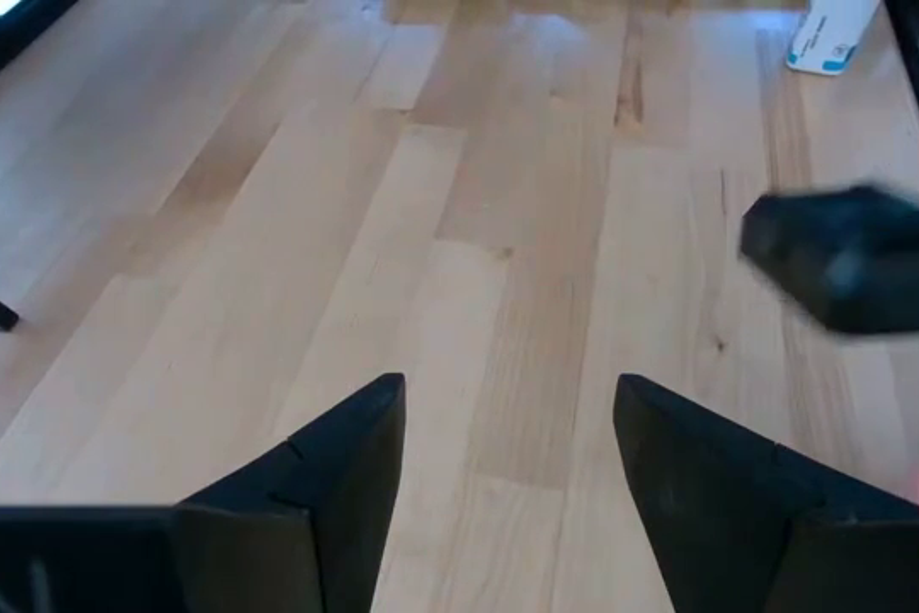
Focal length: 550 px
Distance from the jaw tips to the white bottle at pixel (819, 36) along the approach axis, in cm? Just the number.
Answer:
30.3
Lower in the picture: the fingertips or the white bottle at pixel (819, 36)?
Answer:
the fingertips
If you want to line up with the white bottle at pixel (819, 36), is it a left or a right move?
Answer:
right
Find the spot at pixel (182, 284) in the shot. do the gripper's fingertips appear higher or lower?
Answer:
lower
